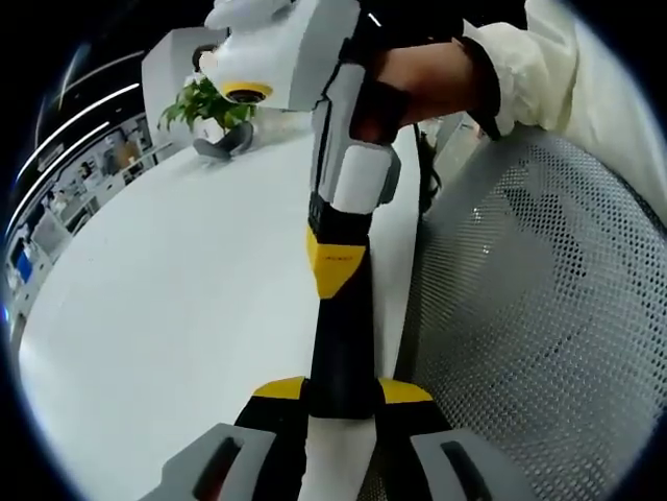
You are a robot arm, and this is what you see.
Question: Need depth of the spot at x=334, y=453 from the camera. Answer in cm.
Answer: 9.1 cm

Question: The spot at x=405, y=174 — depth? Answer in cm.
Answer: 33.3 cm

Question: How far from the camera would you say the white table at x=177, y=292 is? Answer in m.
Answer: 0.173 m

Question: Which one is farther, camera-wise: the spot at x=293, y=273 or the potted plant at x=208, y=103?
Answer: the potted plant at x=208, y=103

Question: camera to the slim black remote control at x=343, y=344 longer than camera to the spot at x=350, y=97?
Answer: yes

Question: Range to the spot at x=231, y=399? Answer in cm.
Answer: 11.3 cm

